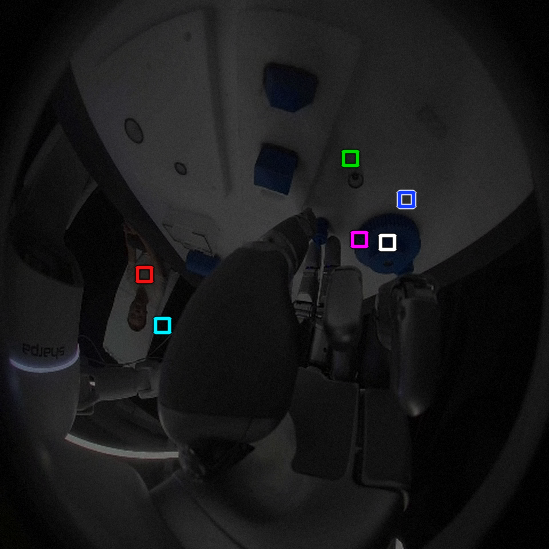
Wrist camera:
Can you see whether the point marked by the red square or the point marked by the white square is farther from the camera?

Of the two, the point marked by the red square and the point marked by the white square, the farther is the point marked by the red square.

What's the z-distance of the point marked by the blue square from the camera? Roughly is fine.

The range from the camera to the point marked by the blue square is 86 millimetres.

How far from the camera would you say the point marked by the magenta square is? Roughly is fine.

From where the picture was taken, the point marked by the magenta square is about 124 millimetres away.

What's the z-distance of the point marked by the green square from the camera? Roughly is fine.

The depth of the point marked by the green square is 81 millimetres.

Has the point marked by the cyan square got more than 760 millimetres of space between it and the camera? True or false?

True

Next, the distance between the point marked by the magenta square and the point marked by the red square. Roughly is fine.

A straight line from the point marked by the magenta square to the point marked by the red square would be 1546 millimetres long.

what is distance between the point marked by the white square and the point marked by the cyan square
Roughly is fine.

The actual distance between the point marked by the white square and the point marked by the cyan square is close to 1637 millimetres.

